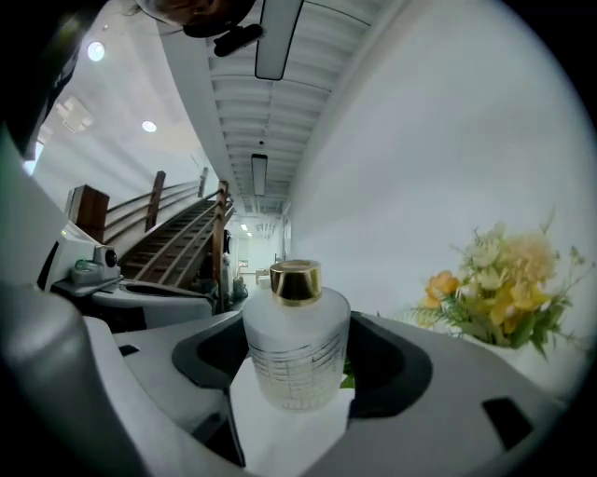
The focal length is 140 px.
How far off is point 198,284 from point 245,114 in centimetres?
212.9

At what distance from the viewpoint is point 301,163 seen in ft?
6.871

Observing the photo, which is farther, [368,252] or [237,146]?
[237,146]

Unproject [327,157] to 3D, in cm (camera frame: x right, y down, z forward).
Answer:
(25.9, -73.2, 115.7)

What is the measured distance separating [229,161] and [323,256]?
84.54 inches

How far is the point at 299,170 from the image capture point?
2.187m

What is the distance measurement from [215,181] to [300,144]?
13.180 feet

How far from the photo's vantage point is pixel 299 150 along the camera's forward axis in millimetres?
1975

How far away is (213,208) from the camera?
1.879 meters

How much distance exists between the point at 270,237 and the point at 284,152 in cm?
280.0

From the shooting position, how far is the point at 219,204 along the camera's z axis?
2.232 meters

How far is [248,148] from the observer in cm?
185.3

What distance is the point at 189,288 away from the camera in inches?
54.86

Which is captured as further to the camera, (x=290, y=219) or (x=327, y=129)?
(x=290, y=219)

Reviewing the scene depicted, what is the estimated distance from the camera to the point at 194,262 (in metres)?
1.527

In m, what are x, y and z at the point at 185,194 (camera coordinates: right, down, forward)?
(-3.147, -1.230, 3.164)

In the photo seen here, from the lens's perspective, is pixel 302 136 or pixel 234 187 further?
pixel 234 187
